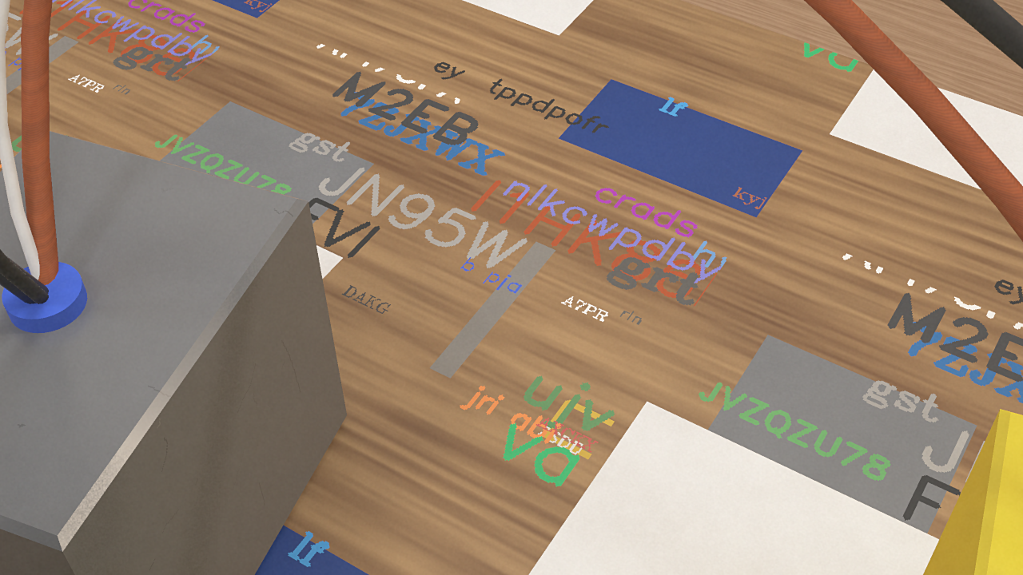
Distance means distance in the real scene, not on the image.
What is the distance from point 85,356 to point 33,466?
3.0cm

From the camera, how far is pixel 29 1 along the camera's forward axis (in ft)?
0.982

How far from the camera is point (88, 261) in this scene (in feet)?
1.015

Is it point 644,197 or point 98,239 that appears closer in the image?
point 98,239

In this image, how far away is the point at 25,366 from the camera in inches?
11.32

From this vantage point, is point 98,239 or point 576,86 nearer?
point 98,239

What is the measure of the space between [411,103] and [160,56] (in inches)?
4.33

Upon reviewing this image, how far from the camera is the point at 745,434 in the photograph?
0.391 m

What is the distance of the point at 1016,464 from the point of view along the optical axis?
0.890 ft

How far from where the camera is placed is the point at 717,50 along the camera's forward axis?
51.9cm

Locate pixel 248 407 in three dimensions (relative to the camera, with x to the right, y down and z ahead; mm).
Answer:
(-67, 31, 325)

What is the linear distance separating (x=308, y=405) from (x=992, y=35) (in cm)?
26.0

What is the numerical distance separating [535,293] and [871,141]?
0.491 ft

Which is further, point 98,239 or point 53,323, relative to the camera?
point 98,239

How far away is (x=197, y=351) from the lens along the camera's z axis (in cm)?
29.1

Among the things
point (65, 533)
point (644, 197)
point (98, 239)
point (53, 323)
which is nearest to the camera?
point (65, 533)

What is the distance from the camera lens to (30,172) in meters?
0.299

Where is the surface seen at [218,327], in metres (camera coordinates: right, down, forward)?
(-0.069, 0.009, 0.297)

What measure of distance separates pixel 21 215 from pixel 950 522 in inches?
9.30

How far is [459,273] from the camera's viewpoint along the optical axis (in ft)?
1.435

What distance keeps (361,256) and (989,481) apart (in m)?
0.238

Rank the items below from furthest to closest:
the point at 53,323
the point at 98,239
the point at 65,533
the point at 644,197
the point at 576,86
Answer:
the point at 576,86 > the point at 644,197 > the point at 98,239 > the point at 53,323 > the point at 65,533

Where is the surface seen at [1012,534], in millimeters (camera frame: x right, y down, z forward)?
(103, 51, 260)
